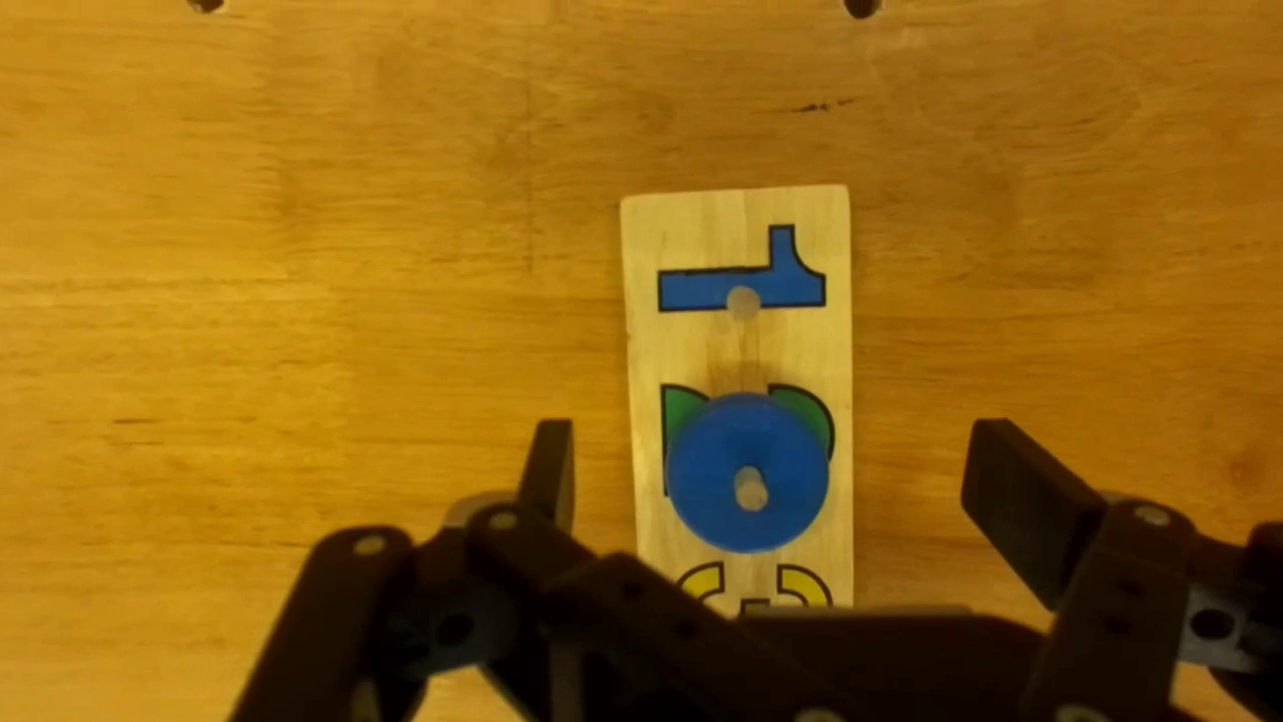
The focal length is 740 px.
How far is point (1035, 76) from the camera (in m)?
0.174
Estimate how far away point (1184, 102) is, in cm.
17.3
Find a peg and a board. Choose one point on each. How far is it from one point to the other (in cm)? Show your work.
Peg: pixel (750, 489), depth ≈ 16.4 cm
Board: pixel (692, 346), depth ≈ 18.4 cm
Difference across the image ≈ 3.5 cm
Depth difference = 18.4 - 16.4 = 2.0 cm
Straight-line distance = √(difference across the image² + depth difference²) = √(3.5² + 2.0²) = 4.0 cm
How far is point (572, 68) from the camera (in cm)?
18.0
